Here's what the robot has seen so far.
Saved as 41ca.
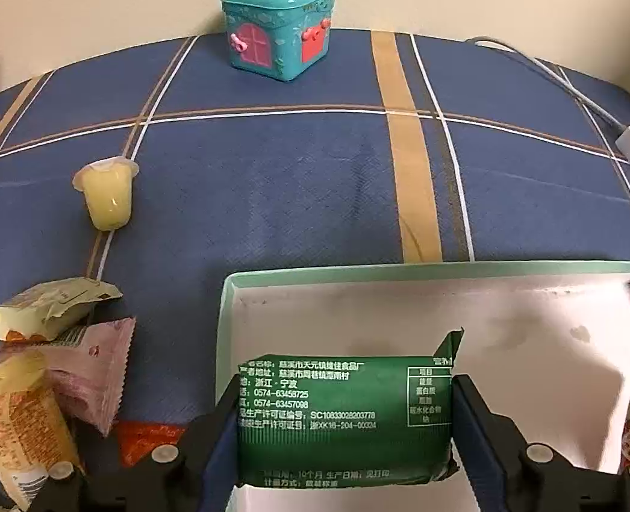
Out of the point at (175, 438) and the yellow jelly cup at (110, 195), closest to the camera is the point at (175, 438).
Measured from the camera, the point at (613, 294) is 202 mm away.
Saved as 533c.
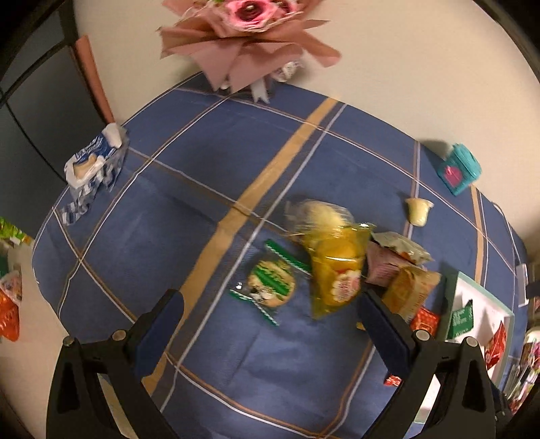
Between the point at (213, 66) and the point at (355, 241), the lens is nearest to the point at (355, 241).
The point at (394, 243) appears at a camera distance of 213 mm.
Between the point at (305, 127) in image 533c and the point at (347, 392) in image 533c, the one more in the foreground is the point at (347, 392) in image 533c.
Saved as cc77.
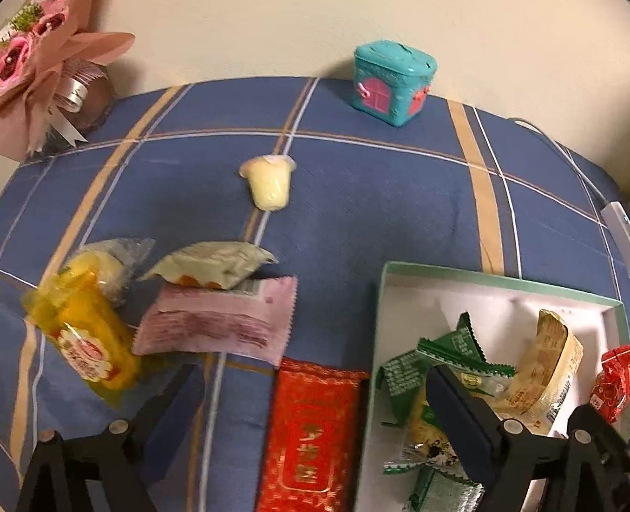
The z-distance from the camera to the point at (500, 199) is 252 mm.
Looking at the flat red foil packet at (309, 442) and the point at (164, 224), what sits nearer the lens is the flat red foil packet at (309, 442).
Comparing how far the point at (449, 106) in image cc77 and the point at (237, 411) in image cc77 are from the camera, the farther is the point at (449, 106) in image cc77.
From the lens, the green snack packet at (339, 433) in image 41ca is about 91 mm away.
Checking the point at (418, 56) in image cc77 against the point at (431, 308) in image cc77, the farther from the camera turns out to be the point at (418, 56) in image cc77.
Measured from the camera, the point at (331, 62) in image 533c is 271 mm away.
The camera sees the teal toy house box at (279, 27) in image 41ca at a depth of 251 mm.
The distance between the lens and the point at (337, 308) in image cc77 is 200 mm.
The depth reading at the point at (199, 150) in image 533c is 322 mm.
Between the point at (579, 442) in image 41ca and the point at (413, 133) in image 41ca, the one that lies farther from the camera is the point at (413, 133) in image 41ca.
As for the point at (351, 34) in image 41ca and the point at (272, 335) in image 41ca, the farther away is the point at (351, 34) in image 41ca.
